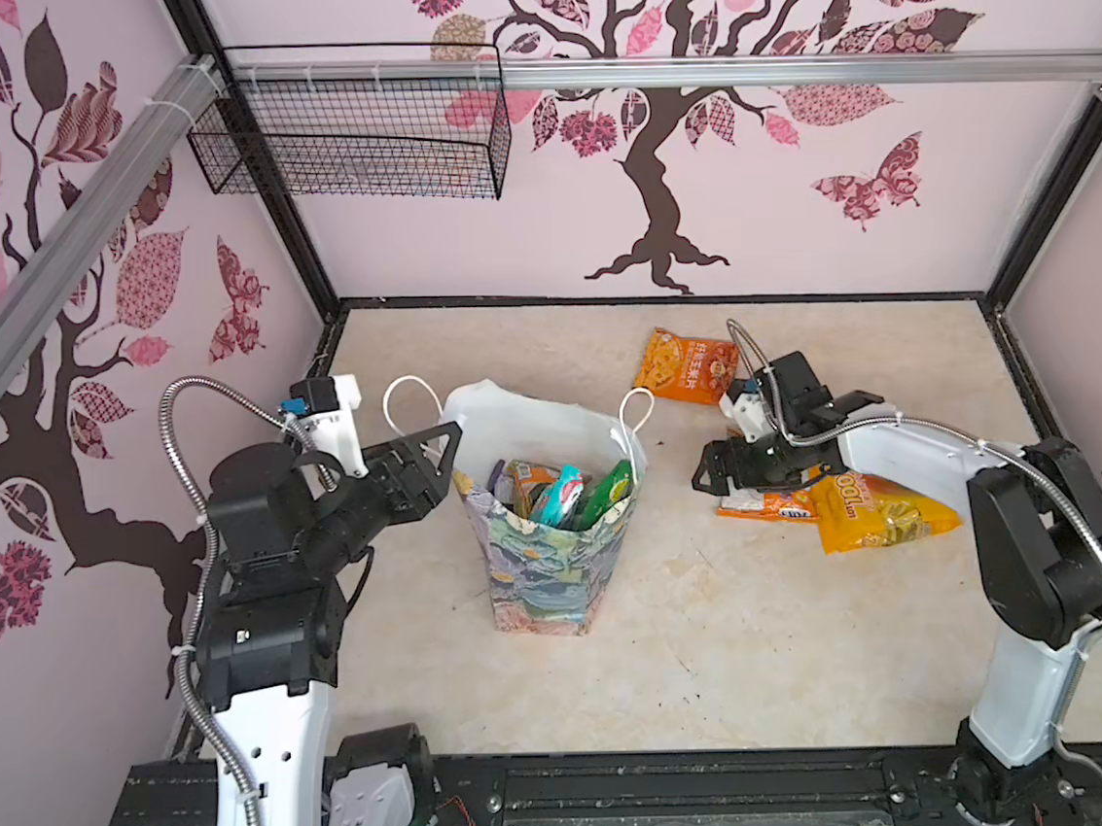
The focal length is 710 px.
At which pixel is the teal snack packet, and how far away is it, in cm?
(564, 503), 74.3 cm
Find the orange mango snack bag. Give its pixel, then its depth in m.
(530, 479), 0.899 m
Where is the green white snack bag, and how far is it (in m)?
(617, 484), 0.773 m
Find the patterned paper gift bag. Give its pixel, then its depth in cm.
(549, 498), 73.3 cm
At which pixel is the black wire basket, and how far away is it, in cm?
(318, 142), 122.6 cm
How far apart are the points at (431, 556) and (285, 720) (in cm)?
49.4
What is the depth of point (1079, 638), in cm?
54.0
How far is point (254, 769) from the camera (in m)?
0.432
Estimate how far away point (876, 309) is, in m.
1.226
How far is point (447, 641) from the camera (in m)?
0.867
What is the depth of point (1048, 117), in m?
1.050
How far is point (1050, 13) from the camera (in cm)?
91.9
